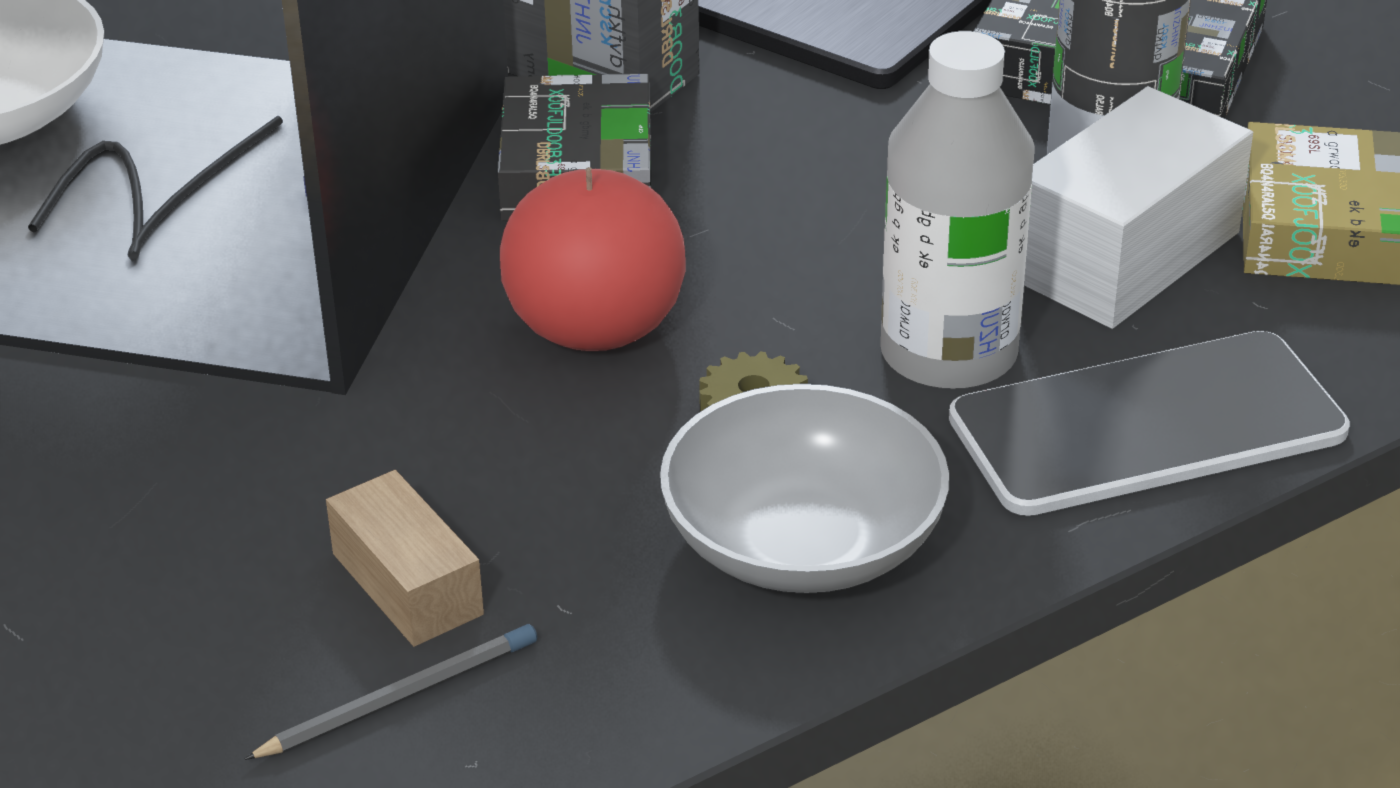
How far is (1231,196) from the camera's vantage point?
1.189 meters

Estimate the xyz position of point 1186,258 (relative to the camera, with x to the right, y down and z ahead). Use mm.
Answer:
(219, -61, 1181)

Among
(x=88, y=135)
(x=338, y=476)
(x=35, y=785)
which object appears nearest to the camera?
(x=35, y=785)

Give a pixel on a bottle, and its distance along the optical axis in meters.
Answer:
(956,222), 1.071 meters

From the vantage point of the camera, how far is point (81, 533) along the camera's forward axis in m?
1.058

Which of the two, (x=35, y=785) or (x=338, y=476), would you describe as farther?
(x=338, y=476)

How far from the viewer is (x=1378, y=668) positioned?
183.8cm

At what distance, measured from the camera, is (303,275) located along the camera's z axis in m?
1.184

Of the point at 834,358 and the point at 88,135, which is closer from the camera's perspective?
the point at 834,358

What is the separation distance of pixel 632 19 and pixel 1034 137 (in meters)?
0.204

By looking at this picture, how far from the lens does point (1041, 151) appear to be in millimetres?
1268

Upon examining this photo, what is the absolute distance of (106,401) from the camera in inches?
44.28

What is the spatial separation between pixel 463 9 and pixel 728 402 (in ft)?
0.869

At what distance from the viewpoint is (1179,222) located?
116.0 centimetres

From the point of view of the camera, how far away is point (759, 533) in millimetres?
1047

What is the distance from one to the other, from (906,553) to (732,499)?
3.56 inches

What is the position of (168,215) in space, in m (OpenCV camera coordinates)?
(-0.248, -0.083, 1.223)

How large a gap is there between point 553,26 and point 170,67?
19.9 cm
